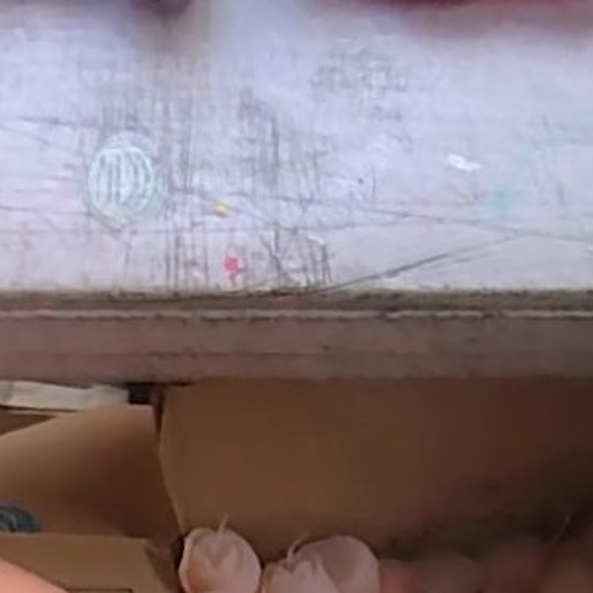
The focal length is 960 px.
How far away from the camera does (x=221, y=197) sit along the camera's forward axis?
1.035 ft

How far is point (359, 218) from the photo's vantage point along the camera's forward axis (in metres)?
0.316

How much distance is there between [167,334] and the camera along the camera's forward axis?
303mm

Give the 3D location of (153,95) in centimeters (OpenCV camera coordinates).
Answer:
(-5.1, -7.1, 34.2)

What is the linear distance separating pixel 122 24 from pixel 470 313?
0.553 ft

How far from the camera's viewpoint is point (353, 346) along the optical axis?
0.313 metres

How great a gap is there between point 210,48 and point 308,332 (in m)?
0.120

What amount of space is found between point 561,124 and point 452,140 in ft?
0.134

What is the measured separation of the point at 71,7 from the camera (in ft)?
1.199

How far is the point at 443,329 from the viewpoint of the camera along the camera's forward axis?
310 millimetres

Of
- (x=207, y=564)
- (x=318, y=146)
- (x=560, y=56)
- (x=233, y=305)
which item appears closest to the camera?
(x=233, y=305)

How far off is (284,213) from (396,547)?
0.945ft

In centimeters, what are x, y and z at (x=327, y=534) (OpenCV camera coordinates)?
(1.6, 12.3, 49.2)

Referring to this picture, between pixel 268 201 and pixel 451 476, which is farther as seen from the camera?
pixel 451 476

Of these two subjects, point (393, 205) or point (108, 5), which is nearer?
point (393, 205)

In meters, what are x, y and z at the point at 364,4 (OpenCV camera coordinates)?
(0.026, -0.113, 0.380)

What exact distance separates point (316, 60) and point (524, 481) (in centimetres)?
26.0

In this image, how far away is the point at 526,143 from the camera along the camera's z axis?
0.341m

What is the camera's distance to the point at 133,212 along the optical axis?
0.310 m

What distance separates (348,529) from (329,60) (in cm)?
25.1

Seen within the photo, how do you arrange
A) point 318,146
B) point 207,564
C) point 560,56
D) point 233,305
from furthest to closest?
point 207,564 > point 560,56 > point 318,146 > point 233,305

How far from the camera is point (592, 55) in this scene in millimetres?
372

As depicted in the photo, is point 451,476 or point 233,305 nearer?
point 233,305
